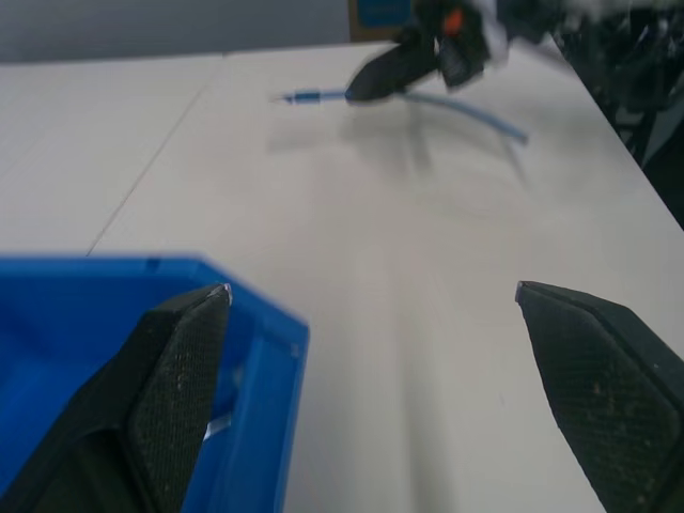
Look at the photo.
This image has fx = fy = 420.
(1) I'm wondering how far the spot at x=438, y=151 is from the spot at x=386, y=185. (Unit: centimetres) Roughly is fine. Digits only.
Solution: 6
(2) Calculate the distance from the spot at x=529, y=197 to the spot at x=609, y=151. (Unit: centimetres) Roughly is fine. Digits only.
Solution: 10
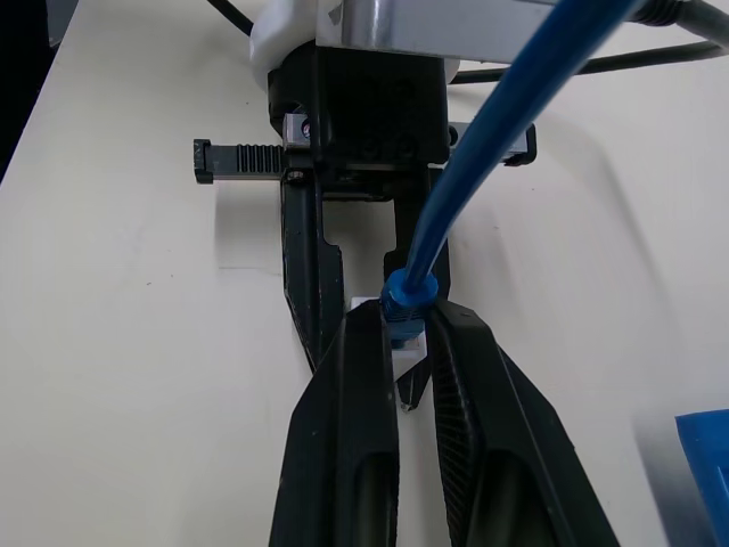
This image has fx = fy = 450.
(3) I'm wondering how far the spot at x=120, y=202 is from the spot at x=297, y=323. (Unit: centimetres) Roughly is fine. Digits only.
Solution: 9
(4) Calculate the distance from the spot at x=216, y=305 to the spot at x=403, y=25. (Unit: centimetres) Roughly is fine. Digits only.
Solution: 11
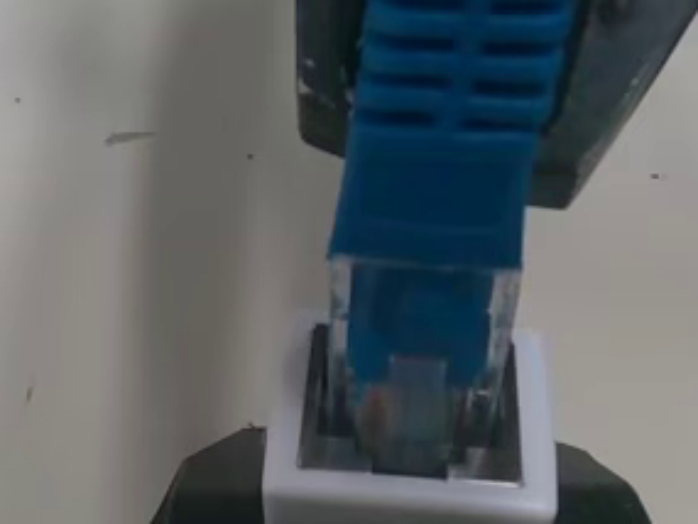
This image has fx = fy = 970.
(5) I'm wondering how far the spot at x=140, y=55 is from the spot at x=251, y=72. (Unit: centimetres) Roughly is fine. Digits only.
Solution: 2
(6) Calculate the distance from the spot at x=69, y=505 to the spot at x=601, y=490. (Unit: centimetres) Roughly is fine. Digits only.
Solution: 6
